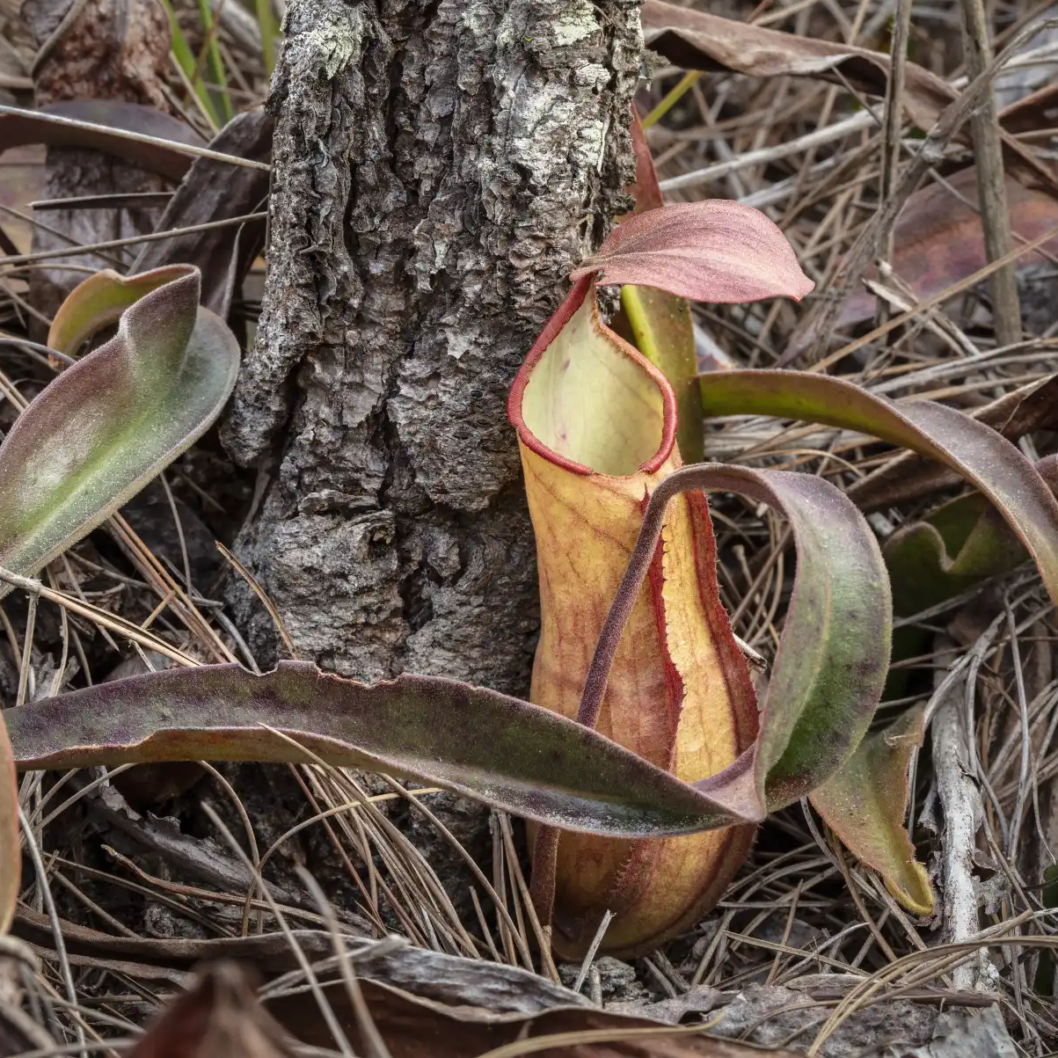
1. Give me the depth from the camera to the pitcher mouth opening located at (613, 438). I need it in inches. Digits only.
13.1
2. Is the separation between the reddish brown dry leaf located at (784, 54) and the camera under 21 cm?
no
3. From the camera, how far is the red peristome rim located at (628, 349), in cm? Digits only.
32.3
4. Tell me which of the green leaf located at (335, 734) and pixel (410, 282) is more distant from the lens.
pixel (410, 282)
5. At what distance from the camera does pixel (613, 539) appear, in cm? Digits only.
30.0
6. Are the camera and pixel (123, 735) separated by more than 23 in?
no
